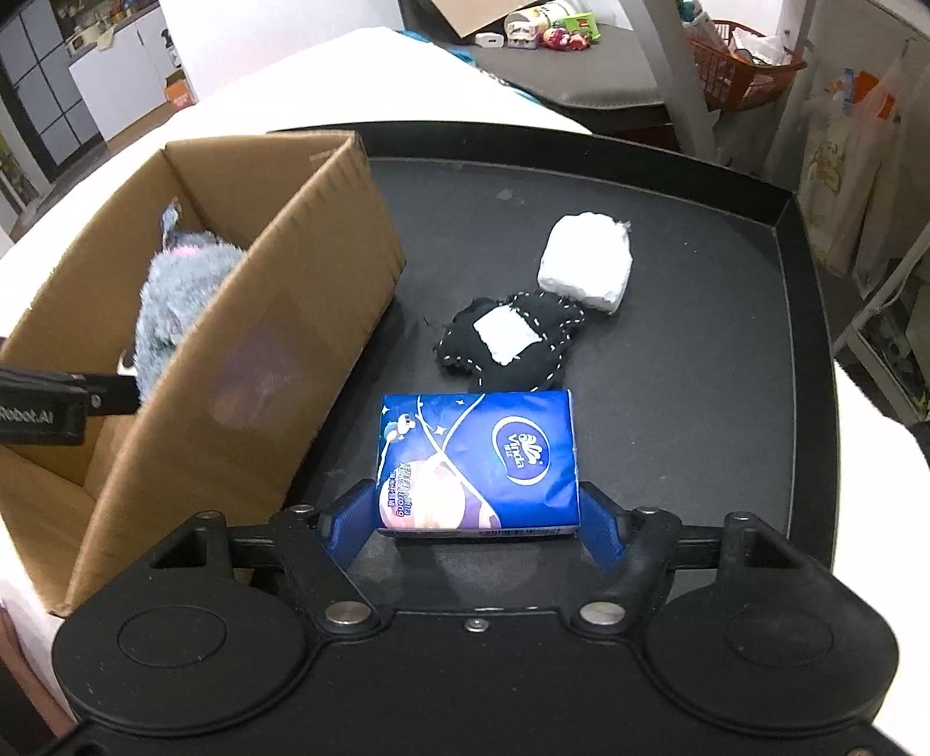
Query: With y measured downward from the top of the image, whose center has the higher y number, the black stitched pouch or the blue tissue pack?
Result: the blue tissue pack
Query: Ranking the objects by how close they appear to the image's bottom edge, closest first, does the black stitched pouch rank above the blue tissue pack?
Result: no
